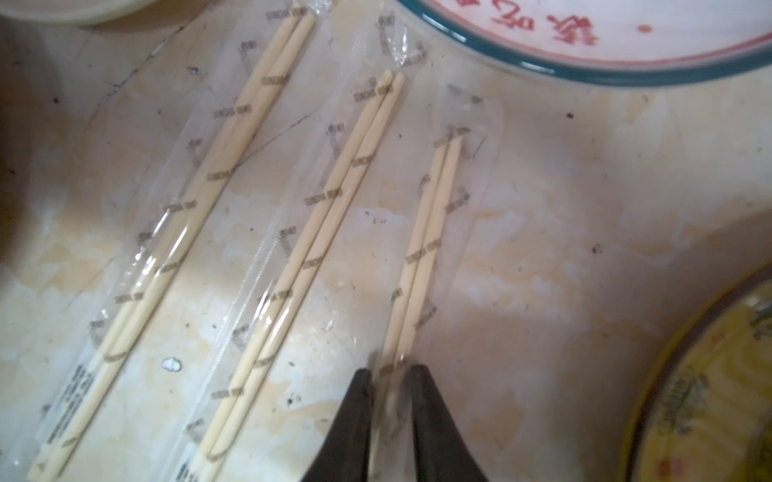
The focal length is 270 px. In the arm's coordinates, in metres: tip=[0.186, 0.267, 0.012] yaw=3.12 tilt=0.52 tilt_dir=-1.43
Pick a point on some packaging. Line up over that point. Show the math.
Packaging: pixel (331, 344)
Where the gripper would land: (390, 388)
Error right in the image ≈ -0.023 m
Error up in the image ≈ 0.014 m
Image right, in the arm's axes = (cos(yaw), sin(yaw)) = (cos(3.12), sin(3.12)) = (-1.000, 0.022)
Image up, in the arm's axes = (-sin(yaw), cos(yaw)) = (-0.022, -1.000)
Move = error right * image right + error up * image up = -0.023 * (-1.000, 0.022) + 0.014 * (-0.022, -1.000) = (0.023, -0.015) m
Target = tip + move = (0.186, 0.267) + (0.023, -0.015) = (0.209, 0.252) m
Length of the move = sqrt(0.023^2 + (-0.015)^2) = 0.027 m
Already lined up (within 0.02 m)? 0.027 >= 0.02, so no
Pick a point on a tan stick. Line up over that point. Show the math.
Tan stick: pixel (245, 127)
Where the gripper would land: (390, 388)
Error right in the image ≈ -0.056 m
Error up in the image ≈ 0.090 m
Image right, in the arm's axes = (cos(yaw), sin(yaw)) = (cos(3.12), sin(3.12)) = (-1.000, 0.022)
Image up, in the arm's axes = (-sin(yaw), cos(yaw)) = (-0.022, -1.000)
Move = error right * image right + error up * image up = -0.056 * (-1.000, 0.022) + 0.090 * (-0.022, -1.000) = (0.054, -0.091) m
Target = tip + move = (0.186, 0.267) + (0.054, -0.091) = (0.240, 0.176) m
Length of the move = sqrt(0.054^2 + (-0.091)^2) = 0.106 m
Already lined up (within 0.02 m)? 0.106 >= 0.02, so no
